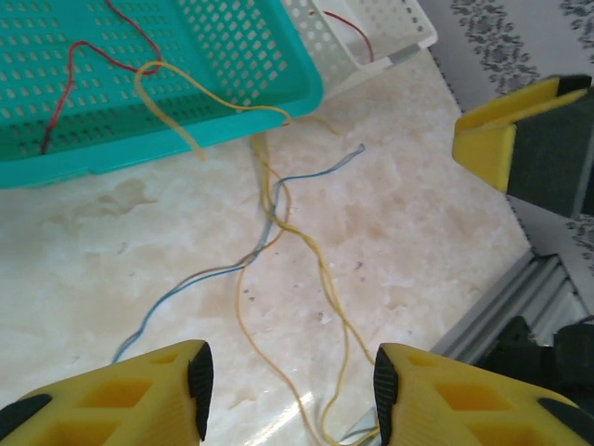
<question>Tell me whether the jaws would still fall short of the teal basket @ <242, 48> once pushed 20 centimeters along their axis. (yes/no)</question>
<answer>yes</answer>
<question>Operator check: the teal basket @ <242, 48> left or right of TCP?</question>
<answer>Confirmed: left.</answer>
